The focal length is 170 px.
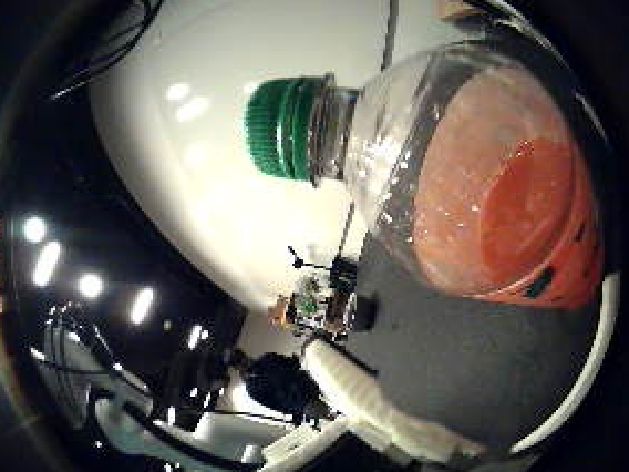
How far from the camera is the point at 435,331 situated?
0.207 meters

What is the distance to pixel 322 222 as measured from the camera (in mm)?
1237

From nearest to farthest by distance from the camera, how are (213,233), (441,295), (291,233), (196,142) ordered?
(441,295), (196,142), (291,233), (213,233)

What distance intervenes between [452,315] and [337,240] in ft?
3.829

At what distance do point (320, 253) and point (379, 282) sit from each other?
3.285 ft

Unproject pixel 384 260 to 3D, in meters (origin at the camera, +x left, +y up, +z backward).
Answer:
(-0.259, -0.089, -0.595)

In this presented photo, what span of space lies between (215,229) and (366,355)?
74.44 inches

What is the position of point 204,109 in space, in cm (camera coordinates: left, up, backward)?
(65.7, 76.3, -75.0)

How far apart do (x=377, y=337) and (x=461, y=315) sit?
33.8 centimetres

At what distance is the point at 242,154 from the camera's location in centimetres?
95.6

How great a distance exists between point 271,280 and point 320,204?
1.686 m

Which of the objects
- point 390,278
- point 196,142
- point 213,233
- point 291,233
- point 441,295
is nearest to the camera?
point 441,295

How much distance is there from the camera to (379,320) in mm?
466

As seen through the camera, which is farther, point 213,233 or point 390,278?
point 213,233

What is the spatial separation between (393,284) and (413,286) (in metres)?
0.125

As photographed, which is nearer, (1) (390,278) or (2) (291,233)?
(1) (390,278)

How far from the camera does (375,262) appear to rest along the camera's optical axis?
2.351ft

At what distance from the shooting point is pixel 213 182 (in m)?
1.226

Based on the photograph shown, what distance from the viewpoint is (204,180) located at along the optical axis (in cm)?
123.2

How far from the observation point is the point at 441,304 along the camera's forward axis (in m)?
0.216

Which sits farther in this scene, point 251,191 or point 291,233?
point 291,233

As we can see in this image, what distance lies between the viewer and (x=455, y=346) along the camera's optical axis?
151 mm

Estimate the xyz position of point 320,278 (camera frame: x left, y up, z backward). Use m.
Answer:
(-0.064, -0.493, -1.943)
